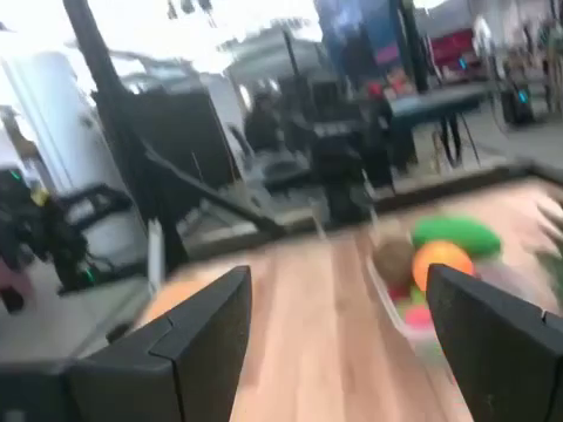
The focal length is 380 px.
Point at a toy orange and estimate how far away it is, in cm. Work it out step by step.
Position in the image: (439, 252)
Opposite edges: (413, 271), (466, 253)
Apparent size = sqrt((466 - 413)^2 + (271 - 253)^2) = 56 px
True size: about 5.1 cm
Distance from the camera = focal length * true size / apparent size = 380 * 5.1 / 56 = 34.6 cm
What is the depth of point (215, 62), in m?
4.633
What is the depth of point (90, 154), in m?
4.149
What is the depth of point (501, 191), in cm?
70.1
